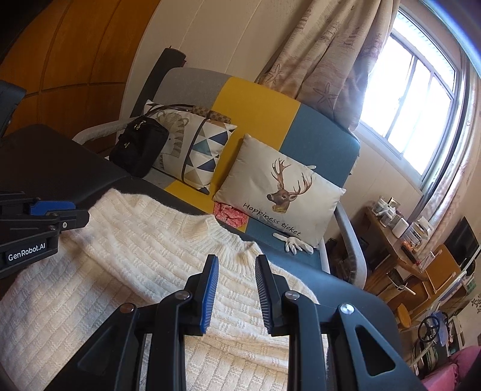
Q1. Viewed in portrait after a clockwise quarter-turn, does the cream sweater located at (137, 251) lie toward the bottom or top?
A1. top

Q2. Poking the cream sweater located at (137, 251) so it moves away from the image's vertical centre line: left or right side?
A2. right

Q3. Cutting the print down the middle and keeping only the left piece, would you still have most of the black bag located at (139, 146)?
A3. yes

